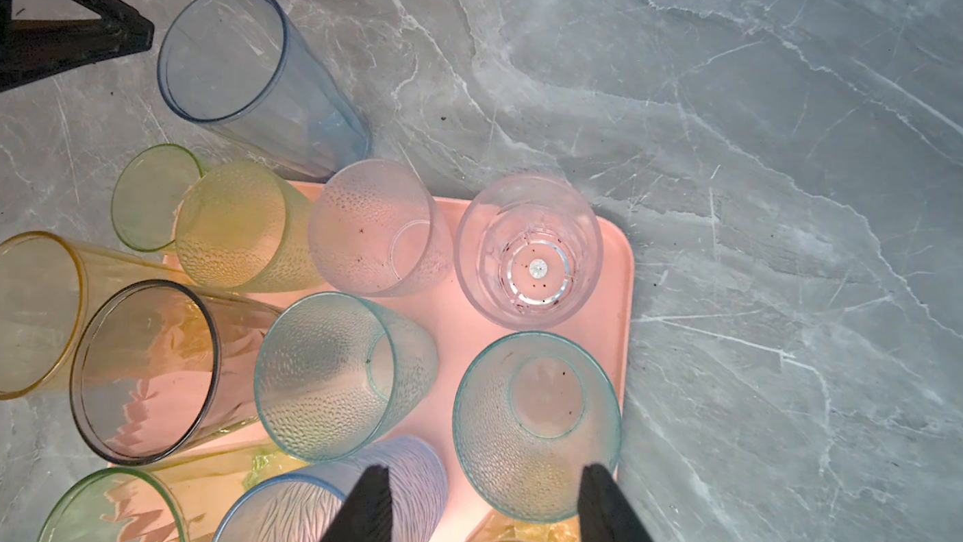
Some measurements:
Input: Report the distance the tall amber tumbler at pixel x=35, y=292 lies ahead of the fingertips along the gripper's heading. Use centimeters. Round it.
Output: Around 15 cm to go.
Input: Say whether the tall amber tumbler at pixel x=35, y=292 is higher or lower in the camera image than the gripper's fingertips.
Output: In the camera image, the tall amber tumbler at pixel x=35, y=292 appears higher than the gripper's fingertips.
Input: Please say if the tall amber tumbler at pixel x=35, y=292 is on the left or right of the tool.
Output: My answer: left.
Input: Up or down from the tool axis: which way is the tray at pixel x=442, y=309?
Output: Move down.
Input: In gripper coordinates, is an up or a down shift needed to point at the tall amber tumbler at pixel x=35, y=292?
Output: It's down.
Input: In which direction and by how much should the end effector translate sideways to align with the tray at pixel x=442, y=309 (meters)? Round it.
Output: 0.04 m to the left, roughly.
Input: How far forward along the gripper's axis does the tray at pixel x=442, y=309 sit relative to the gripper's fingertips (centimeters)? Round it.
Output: Roughly 23 cm ahead of the tips.
